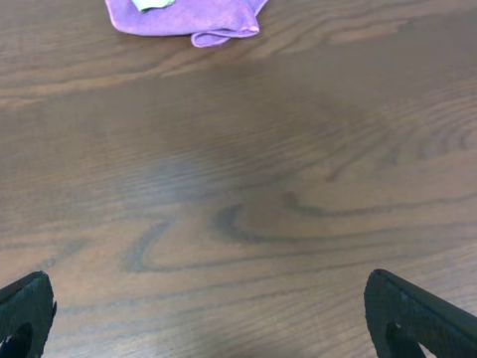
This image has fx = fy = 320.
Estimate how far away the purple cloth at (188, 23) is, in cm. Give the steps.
Physical size ≈ 18.1 cm
Opposite edges: (113, 23), (257, 23)
Size in the image = 257 - 113 = 144 px
Distance = focal length · physical size / size in the image = 320 · 18.1 / 144 = 40.2 cm
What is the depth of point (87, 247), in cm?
31.6
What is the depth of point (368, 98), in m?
0.384
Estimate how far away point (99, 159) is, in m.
0.352
